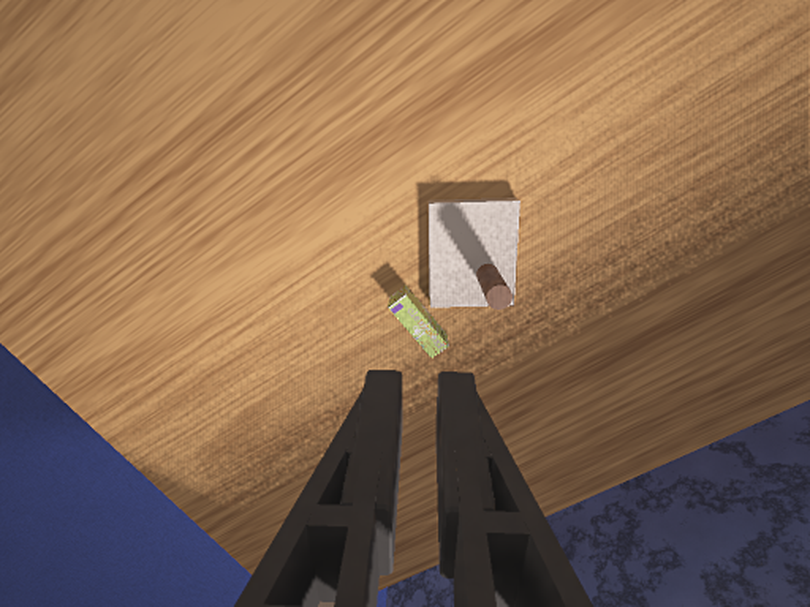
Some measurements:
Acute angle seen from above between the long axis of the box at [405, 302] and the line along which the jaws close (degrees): 51°
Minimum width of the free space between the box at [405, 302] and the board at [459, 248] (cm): 0.7 cm
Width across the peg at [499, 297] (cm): 1.9 cm
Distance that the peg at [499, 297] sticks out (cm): 6.0 cm
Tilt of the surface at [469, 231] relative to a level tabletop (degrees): 0°
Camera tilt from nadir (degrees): 21°
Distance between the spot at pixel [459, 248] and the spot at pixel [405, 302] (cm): 6.6 cm
